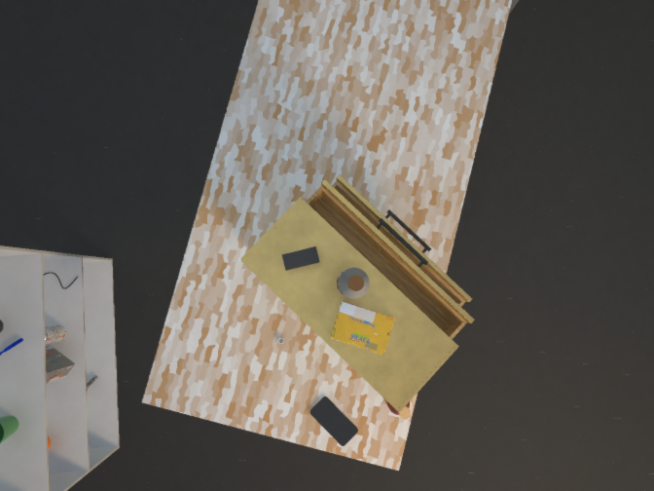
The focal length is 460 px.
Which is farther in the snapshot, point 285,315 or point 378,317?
point 285,315

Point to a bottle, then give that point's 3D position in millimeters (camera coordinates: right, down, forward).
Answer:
[353,283], at (50, 70, 858)

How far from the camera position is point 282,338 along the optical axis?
4.619 feet

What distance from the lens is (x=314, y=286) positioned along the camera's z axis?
102.6 cm

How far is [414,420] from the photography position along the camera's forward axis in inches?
80.92

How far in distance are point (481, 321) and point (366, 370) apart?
4.091ft

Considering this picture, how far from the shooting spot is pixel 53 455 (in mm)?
1761

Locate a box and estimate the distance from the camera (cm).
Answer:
(362, 327), 99.9 cm

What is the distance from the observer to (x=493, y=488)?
80.15 inches

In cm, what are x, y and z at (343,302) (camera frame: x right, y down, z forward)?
(3.5, 12.4, 100.3)

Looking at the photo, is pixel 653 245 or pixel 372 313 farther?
pixel 653 245

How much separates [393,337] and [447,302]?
0.150 m

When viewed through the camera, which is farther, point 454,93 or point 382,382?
point 454,93

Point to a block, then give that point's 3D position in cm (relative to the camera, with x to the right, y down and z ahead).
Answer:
[301, 258], at (-5.6, 2.9, 100.1)

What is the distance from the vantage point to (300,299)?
102.3 cm

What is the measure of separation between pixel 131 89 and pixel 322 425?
1736mm

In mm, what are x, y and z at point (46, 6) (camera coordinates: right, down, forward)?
(-1326, -1128, 2189)

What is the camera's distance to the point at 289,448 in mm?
2038

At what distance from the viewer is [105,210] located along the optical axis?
2.113 metres

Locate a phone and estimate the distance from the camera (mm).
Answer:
[334, 421], 1392 mm

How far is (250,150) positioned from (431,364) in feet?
2.825
